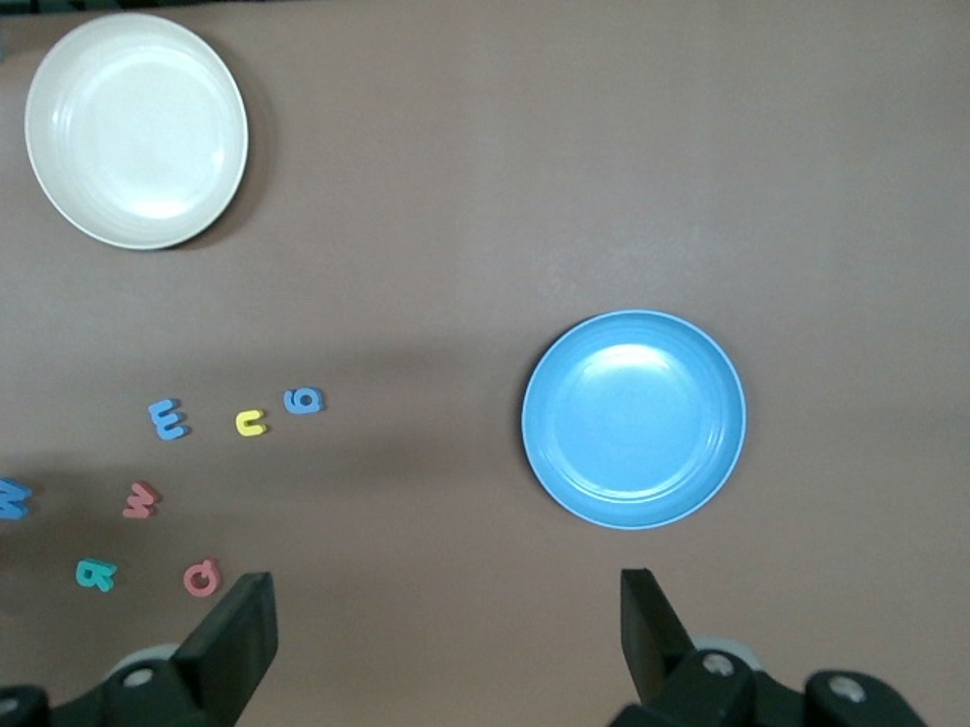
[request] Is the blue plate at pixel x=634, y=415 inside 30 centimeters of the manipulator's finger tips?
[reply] No.
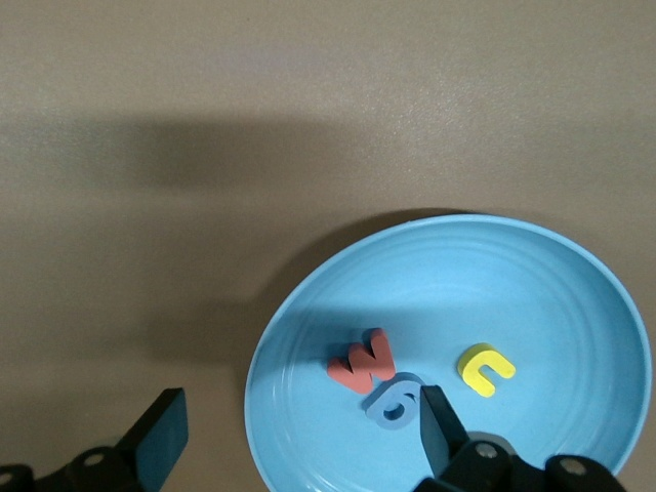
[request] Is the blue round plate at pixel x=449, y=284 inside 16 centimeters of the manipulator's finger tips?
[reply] Yes.
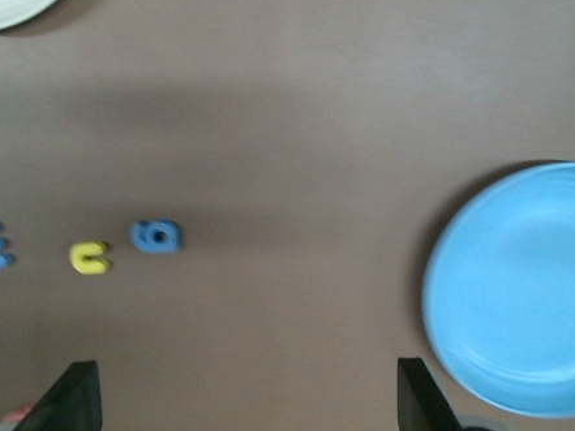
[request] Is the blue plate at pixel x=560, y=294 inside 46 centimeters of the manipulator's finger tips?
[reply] Yes.
